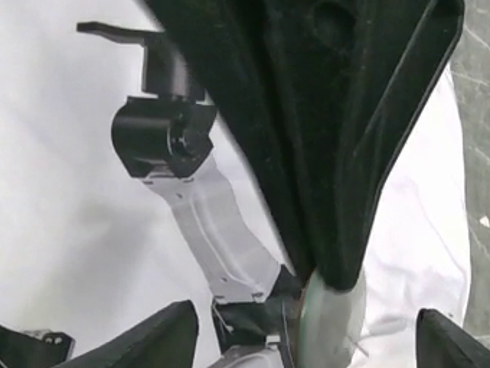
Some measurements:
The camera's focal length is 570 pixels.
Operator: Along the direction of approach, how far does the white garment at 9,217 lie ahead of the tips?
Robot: 12.1 centimetres
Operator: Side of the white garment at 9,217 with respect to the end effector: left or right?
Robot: Left
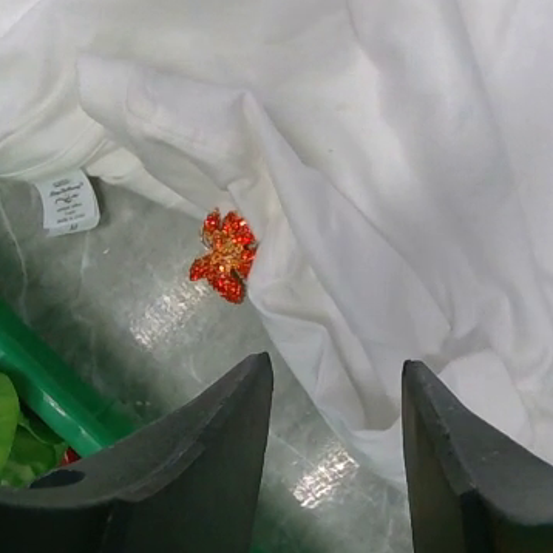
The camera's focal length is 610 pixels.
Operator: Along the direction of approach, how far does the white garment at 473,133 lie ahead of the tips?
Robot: 15.6 centimetres
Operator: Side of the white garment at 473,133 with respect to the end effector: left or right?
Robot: Right
